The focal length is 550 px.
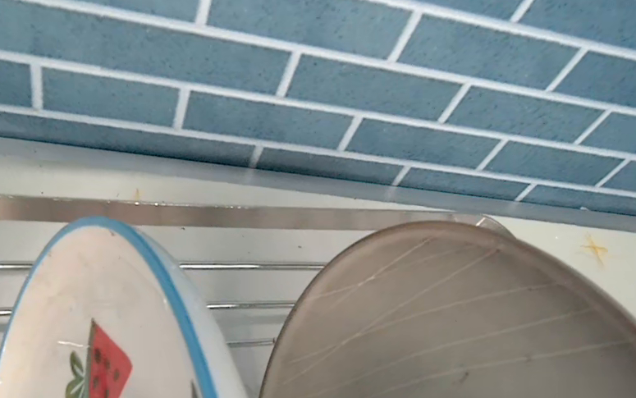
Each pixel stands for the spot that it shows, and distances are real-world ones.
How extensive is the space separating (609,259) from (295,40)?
0.323 m

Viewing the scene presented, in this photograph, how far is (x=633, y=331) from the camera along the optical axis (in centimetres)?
13.3

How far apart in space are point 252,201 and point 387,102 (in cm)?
11.5

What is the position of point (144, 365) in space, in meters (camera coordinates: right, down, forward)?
(-0.046, 0.041, 0.136)

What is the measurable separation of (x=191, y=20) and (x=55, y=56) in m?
0.086

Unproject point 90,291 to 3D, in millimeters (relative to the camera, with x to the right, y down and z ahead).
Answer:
(-70, 27, 160)

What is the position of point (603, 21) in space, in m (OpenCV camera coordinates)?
(0.177, -0.102, 0.389)

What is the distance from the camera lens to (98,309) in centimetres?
15.8

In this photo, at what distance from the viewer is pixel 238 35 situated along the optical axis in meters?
0.343

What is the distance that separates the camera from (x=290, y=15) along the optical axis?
1.111ft

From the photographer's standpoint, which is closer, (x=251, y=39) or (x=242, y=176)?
(x=251, y=39)

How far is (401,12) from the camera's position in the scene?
353mm

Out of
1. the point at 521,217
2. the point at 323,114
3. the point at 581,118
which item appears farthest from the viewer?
the point at 521,217

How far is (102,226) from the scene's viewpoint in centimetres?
13.9

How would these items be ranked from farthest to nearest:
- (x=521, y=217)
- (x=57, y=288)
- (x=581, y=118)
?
1. (x=521, y=217)
2. (x=581, y=118)
3. (x=57, y=288)

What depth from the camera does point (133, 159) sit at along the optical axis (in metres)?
0.374

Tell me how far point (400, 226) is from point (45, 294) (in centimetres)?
12.2

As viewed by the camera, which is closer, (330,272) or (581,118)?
(330,272)

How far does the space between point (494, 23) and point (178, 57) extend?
197 mm

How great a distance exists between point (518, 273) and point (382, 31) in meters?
0.233

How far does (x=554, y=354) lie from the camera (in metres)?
0.147

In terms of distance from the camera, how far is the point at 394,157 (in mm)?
453

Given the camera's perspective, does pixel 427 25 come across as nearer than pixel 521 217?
Yes
